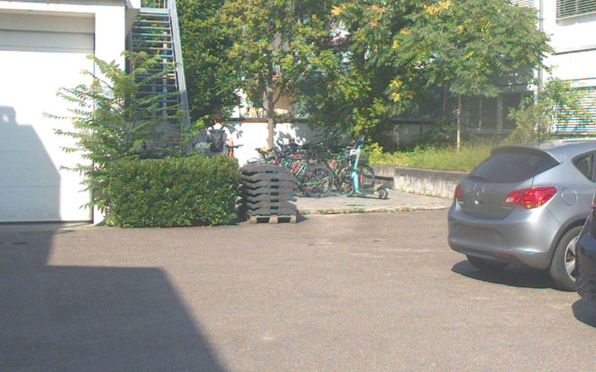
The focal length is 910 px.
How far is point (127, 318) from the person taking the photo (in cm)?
765

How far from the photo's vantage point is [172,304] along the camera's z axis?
27.2ft

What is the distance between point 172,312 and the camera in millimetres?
7963

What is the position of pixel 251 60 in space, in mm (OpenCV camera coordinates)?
(-1181, -3090, 23636)

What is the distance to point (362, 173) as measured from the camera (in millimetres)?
20499

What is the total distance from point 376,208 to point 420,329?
427 inches

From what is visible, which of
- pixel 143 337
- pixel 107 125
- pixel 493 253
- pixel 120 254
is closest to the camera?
pixel 143 337

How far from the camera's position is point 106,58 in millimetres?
16854

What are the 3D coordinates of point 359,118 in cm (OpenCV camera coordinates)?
(174, -184, 2597)

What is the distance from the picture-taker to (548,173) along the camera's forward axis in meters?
8.97

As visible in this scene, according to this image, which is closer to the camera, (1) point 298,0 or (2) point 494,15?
(2) point 494,15

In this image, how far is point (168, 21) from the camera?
83.6 feet

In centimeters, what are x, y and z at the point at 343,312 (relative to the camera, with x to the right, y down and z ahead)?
(40, 104, 790)

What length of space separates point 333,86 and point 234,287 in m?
16.7

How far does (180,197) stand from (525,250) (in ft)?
25.0

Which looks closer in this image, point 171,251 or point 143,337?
point 143,337

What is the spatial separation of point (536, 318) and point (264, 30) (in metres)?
16.9

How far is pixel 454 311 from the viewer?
7964mm

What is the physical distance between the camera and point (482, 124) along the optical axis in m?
29.5

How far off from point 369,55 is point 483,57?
138 inches

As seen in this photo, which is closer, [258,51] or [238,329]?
[238,329]

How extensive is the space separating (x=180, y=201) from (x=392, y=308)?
7.73 meters

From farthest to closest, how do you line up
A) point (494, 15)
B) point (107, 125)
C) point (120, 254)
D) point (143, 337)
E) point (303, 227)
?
point (494, 15), point (107, 125), point (303, 227), point (120, 254), point (143, 337)
